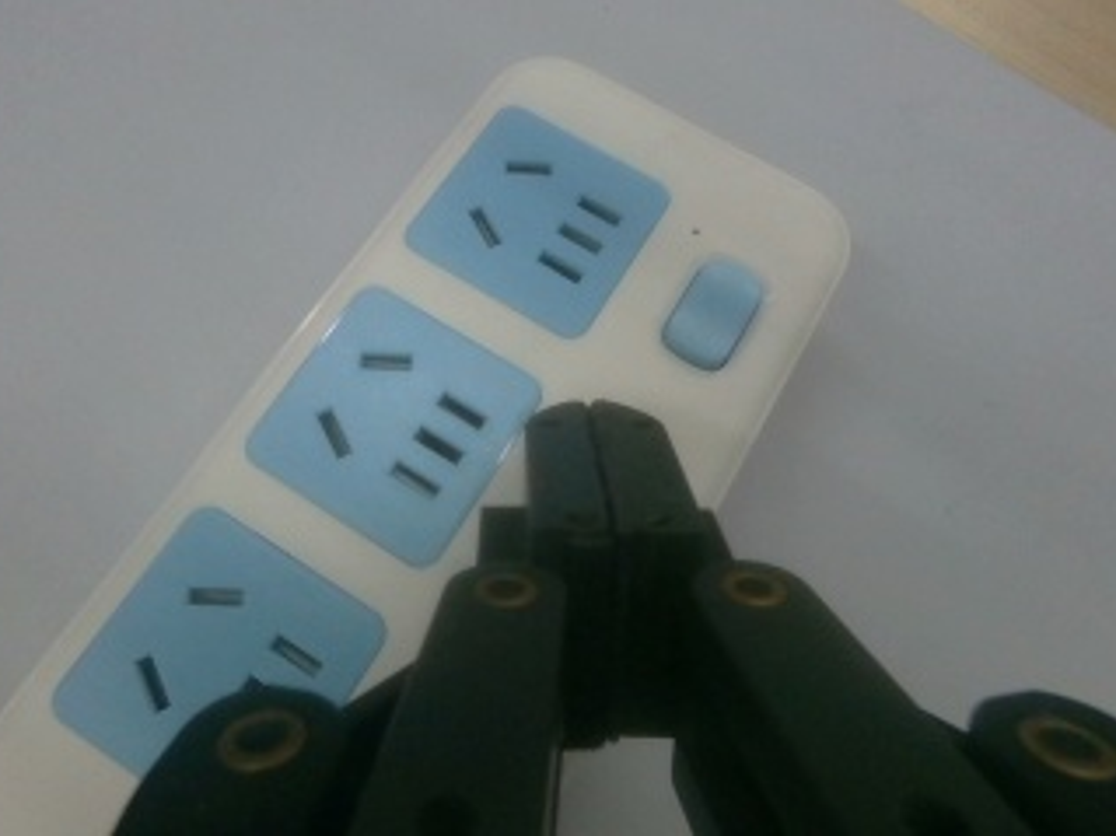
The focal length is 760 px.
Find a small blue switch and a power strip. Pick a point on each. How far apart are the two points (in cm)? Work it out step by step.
Small blue switch: at (718, 302), depth ≈ 12.6 cm
Power strip: at (596, 264), depth ≈ 12.8 cm
Gap across the image ≈ 2.1 cm
Depth gap = 12.8 − 12.6 = 0.2 cm
Total distance = √(gap across the image² + depth gap²) = √(2.1² + 0.2²) = 2.1 cm
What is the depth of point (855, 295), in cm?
16.2
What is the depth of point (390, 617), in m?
0.109
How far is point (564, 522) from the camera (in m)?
0.078
